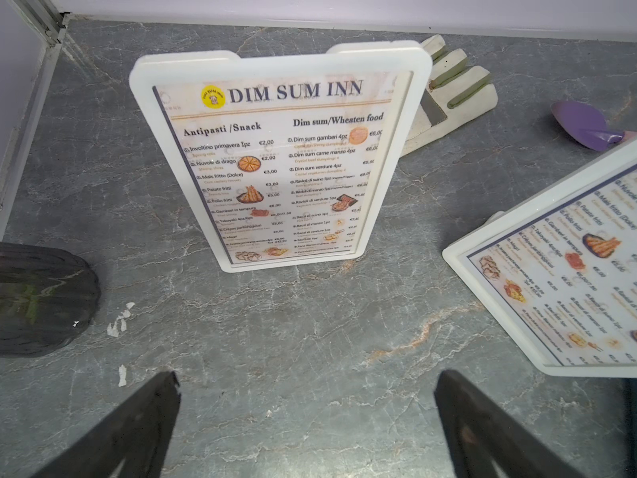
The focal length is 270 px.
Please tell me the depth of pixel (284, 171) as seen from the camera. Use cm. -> Pixel (284, 171) sits about 20.2 centimetres away.
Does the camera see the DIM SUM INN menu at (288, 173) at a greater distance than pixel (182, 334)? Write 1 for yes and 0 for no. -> 0
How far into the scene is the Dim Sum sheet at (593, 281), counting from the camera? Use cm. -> 25.2 centimetres, roughly.
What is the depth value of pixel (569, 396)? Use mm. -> Close to 323 millimetres.
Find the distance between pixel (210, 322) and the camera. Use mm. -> Around 299 millimetres.
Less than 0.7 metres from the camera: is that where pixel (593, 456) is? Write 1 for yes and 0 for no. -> 1
